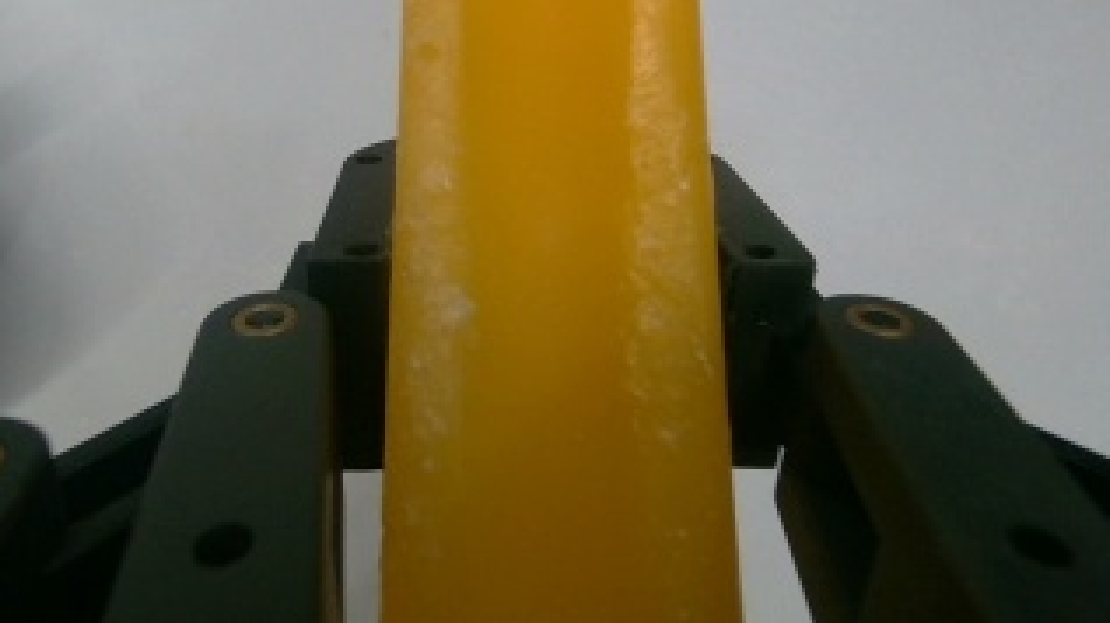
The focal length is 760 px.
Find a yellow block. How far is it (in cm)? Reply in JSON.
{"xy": [558, 456], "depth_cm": 6.8}
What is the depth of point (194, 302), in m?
0.19
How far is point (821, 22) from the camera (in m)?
0.24
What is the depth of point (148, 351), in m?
0.18
